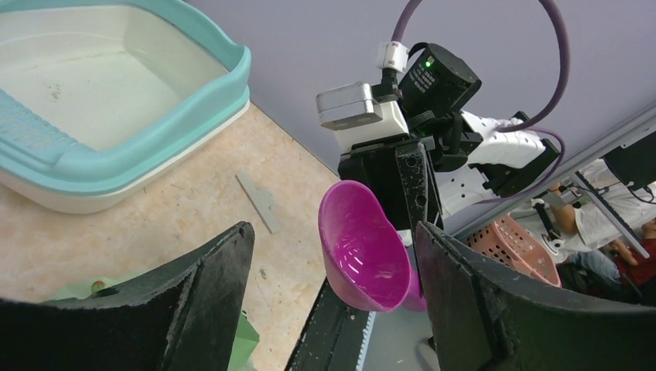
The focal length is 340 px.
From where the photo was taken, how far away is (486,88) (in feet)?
2.548

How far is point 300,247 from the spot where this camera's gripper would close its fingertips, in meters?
0.562

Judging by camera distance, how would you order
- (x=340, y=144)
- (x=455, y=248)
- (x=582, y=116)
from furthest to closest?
(x=582, y=116) → (x=340, y=144) → (x=455, y=248)

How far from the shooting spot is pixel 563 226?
1220mm

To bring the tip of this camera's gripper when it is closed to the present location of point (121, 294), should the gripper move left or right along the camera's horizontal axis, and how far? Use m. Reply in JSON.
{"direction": "left", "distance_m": 0.045}

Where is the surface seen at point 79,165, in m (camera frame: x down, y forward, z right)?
(-0.023, 0.392, -0.302)

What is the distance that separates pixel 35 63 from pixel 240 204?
0.419 meters

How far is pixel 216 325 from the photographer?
0.102 metres

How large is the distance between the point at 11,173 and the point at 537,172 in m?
0.699

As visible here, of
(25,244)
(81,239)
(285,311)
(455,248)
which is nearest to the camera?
(455,248)

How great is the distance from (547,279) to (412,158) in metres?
0.940

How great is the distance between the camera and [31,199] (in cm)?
45.0

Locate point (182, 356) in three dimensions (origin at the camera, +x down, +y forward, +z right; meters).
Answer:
(0.041, 0.080, -0.036)

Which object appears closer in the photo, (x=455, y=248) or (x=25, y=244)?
(x=455, y=248)

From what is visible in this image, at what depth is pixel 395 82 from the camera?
260 millimetres

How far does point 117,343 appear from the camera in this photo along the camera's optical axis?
0.056 meters

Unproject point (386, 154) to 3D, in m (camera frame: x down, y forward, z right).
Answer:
(-0.026, 0.274, 0.043)

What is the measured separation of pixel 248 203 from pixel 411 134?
0.446m

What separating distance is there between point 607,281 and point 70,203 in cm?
417.7

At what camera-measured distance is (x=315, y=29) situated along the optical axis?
0.820m

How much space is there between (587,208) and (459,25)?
2.427ft

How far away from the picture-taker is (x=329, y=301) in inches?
25.78

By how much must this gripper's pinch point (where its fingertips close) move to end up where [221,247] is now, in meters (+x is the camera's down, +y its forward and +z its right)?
(0.001, -0.042, -0.036)

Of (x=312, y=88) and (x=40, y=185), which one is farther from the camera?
(x=312, y=88)

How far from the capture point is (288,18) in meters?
0.824

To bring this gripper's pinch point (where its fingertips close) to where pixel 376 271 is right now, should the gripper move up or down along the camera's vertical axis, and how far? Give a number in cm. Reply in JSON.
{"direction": "down", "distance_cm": 4.0}

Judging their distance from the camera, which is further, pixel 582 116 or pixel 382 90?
pixel 582 116
